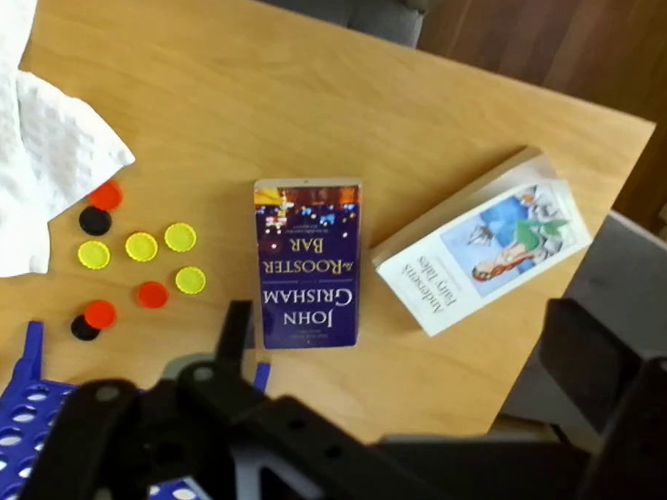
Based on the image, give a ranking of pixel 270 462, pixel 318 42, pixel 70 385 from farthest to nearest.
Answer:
1. pixel 70 385
2. pixel 318 42
3. pixel 270 462

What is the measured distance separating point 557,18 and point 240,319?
138.4cm

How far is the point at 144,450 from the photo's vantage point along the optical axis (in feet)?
0.357

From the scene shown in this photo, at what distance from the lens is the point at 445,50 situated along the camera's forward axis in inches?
51.19

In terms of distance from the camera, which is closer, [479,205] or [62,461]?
[62,461]

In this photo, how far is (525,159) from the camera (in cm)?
53.5

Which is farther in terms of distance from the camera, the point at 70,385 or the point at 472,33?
the point at 472,33

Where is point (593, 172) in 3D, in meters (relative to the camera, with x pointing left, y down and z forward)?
(-0.265, -0.079, 0.568)

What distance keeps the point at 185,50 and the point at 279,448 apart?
0.473 metres

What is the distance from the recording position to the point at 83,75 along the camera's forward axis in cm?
48.9

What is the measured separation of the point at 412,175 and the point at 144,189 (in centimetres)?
27.4

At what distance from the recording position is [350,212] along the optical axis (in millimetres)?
534

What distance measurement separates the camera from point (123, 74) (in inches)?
19.34

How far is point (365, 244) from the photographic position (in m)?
0.584

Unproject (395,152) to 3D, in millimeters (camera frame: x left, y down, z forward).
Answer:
(-61, -98, 543)

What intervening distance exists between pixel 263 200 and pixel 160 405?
1.379 feet

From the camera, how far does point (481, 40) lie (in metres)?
1.297
